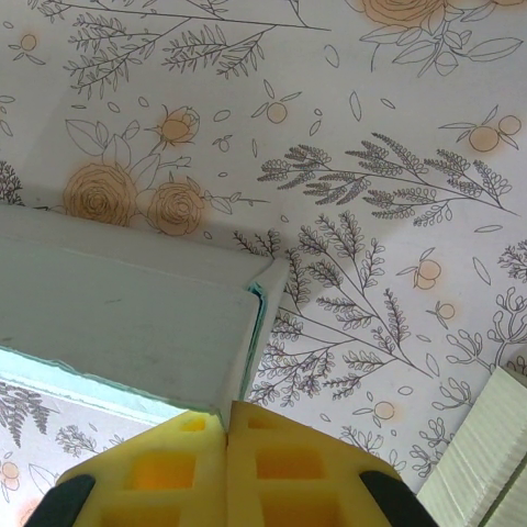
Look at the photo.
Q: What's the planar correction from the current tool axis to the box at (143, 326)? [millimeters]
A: left by 18 millimetres; up by 21 millimetres
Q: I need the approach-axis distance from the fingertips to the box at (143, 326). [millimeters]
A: 7 millimetres
